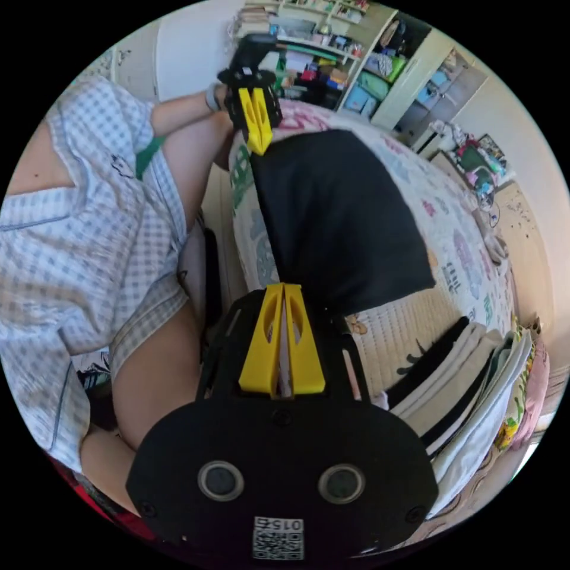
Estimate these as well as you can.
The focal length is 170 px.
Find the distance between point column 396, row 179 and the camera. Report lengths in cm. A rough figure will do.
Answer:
33 cm.
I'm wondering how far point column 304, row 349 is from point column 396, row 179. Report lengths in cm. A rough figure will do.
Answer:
50 cm.
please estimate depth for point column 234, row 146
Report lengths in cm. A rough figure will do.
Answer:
35 cm.
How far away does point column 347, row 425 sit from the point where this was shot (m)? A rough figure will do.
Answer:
0.04 m.
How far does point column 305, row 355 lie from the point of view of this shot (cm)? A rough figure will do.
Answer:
7 cm.
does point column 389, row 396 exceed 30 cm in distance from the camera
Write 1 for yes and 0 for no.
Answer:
0
